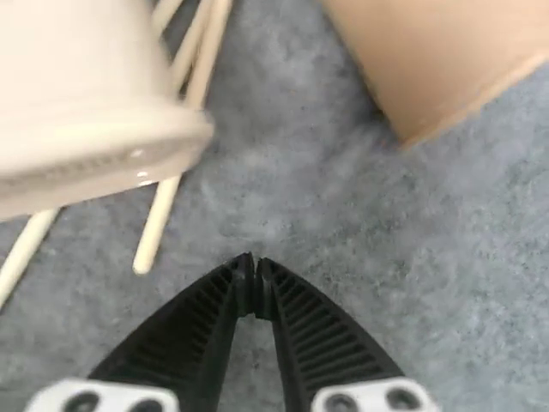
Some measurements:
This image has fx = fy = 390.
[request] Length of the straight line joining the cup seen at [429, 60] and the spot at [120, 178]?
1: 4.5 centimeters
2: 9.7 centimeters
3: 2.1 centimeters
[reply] 2: 9.7 centimeters
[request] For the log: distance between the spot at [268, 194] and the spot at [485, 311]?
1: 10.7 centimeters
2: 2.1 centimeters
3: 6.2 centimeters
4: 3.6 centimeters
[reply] 1: 10.7 centimeters
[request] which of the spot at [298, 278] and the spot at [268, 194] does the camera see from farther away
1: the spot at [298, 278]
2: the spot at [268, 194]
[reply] 2: the spot at [268, 194]
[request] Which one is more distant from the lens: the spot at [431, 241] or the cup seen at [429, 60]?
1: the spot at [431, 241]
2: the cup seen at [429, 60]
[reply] 1: the spot at [431, 241]
